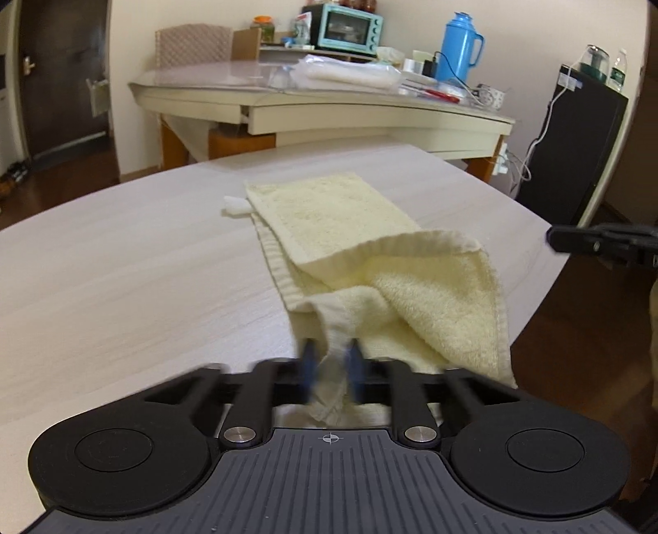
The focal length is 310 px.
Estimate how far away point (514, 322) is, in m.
0.205
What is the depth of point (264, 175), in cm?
34.5
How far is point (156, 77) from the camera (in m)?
0.490
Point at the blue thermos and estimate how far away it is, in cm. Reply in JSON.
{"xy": [456, 47], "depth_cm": 83.4}
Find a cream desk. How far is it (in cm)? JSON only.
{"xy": [329, 111], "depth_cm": 42.3}
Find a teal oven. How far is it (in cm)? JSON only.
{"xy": [347, 26], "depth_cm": 140.0}
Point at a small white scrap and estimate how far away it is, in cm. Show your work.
Location: (235, 206)
Endpoints: (224, 206), (252, 206)
Span in pixels = 252 − 224 = 28 px
Actual span ≈ 2.7 cm
Distance from the camera = focal length × actual span / span in pixels = 310 × 2.7 / 28 = 29.9 cm
